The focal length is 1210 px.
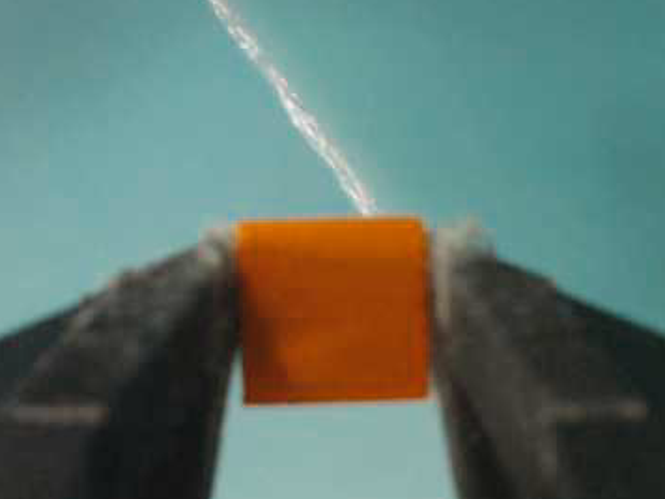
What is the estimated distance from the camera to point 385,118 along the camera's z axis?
1.103ft

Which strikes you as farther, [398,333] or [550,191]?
[550,191]

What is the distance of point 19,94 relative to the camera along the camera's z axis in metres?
0.345

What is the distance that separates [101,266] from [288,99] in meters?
0.071

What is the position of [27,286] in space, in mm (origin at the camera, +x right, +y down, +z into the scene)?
(-85, 10, 338)

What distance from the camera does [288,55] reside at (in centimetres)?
34.5

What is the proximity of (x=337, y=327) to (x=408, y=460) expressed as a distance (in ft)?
0.634

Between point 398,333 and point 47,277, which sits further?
point 47,277

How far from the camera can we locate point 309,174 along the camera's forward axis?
34.9 centimetres

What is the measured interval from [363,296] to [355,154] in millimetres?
191

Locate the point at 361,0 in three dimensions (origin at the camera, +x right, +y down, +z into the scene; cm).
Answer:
(0.8, -6.9, 33.7)

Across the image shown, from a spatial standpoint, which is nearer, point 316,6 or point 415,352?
point 415,352

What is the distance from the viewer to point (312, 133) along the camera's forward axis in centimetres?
34.9

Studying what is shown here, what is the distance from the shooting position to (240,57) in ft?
1.153

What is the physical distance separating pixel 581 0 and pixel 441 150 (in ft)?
0.185

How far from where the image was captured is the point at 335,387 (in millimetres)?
155

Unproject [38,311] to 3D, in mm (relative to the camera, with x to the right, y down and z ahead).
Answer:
(-81, 17, 336)

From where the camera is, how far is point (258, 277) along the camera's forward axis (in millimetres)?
153

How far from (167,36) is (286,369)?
0.703ft

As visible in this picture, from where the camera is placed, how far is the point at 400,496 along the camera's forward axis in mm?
338

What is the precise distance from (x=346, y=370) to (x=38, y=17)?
227 mm
